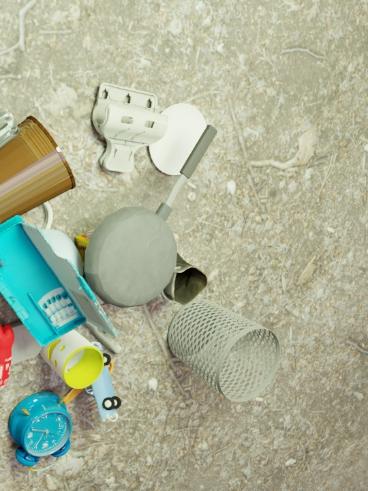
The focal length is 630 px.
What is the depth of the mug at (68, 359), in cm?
114.4
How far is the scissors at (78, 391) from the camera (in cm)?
124.1
